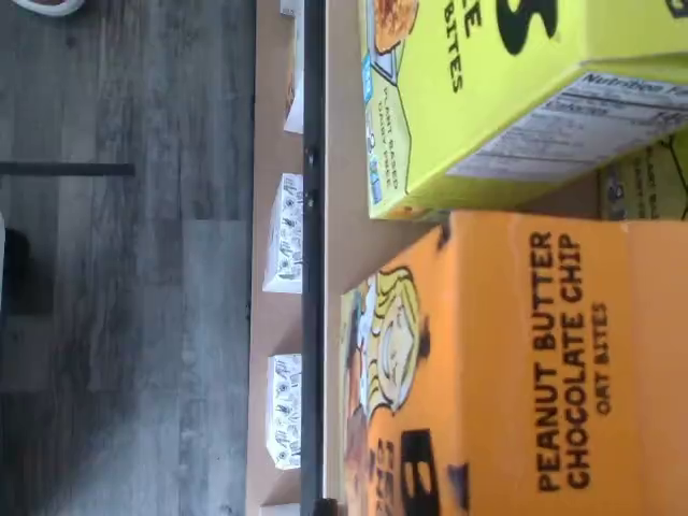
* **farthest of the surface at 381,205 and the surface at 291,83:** the surface at 291,83
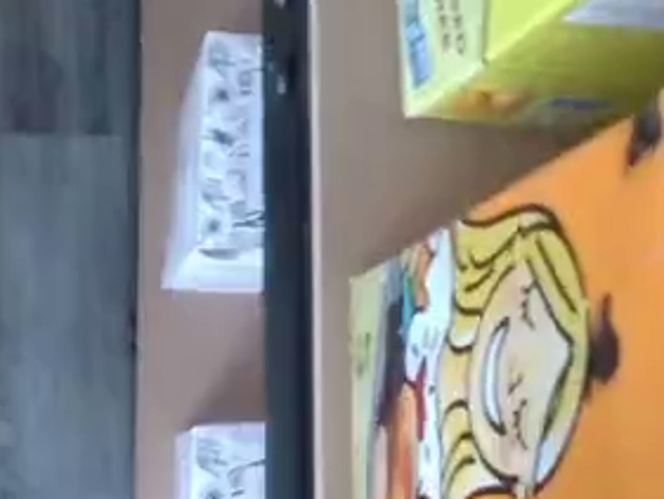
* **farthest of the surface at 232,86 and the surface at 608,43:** the surface at 232,86
